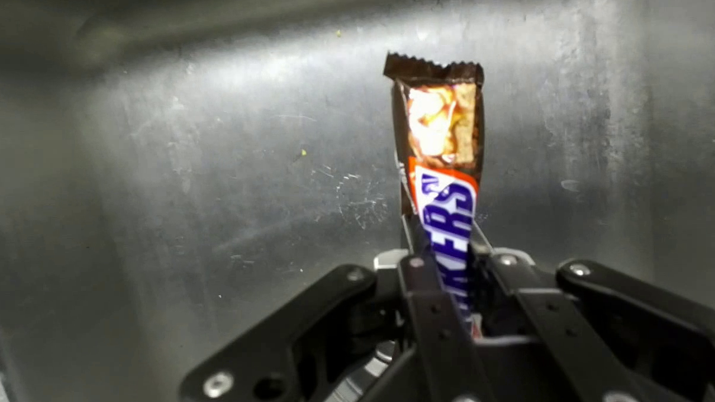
The real-world distance between the point at (62, 95) and the point at (2, 12) is approximately 6.8 centimetres.
Measured from the camera, the farther of the point at (2, 12) and the point at (235, 207) is the point at (235, 207).
Comparing the point at (440, 216) with the point at (590, 19), the object at greater depth is the point at (590, 19).
The z-distance from the camera to the point at (62, 95) is 28.2 centimetres.
Along the camera's viewing axis, the point at (622, 265) is 28.9 centimetres out.
